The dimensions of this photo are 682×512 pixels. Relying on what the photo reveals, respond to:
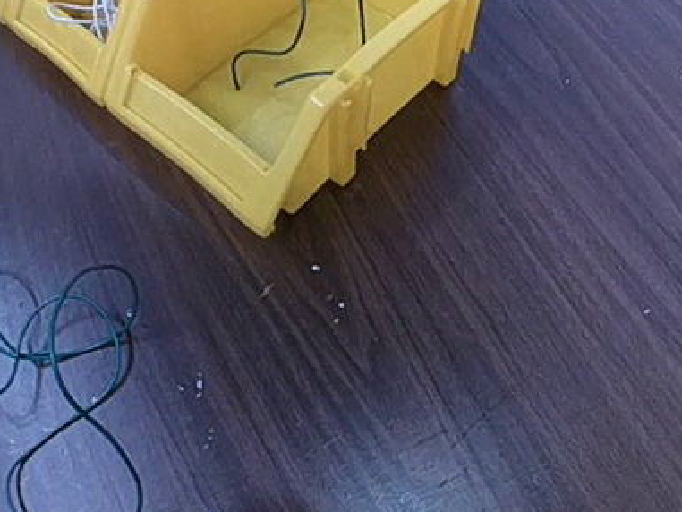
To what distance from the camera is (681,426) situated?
0.800 ft

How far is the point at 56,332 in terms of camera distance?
267 millimetres

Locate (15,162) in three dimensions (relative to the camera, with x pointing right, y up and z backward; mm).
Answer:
(-187, 53, -312)

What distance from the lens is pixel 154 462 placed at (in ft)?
0.791

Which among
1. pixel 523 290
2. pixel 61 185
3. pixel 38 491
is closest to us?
pixel 38 491

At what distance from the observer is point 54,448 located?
0.243 m

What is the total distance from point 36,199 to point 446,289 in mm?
220

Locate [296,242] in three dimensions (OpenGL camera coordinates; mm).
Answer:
(-21, 6, -288)

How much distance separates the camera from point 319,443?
0.807ft

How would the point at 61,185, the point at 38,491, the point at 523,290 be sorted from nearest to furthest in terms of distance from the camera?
the point at 38,491 < the point at 523,290 < the point at 61,185

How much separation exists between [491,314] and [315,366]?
83 millimetres

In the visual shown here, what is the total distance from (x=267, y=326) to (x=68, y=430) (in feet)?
0.339

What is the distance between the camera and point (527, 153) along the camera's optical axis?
313mm

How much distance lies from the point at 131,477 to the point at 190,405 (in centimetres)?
4.1

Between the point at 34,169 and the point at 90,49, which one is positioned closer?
the point at 90,49

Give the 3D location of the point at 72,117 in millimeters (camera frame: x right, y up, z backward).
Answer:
(-157, 80, -326)

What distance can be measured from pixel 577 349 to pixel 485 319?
0.149ft

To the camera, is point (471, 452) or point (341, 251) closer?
point (471, 452)

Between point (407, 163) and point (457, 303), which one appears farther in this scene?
point (407, 163)

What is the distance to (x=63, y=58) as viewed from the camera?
0.987 feet

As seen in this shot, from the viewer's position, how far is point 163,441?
0.245m

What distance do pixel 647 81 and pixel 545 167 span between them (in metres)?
0.111

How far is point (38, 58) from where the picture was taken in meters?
0.350
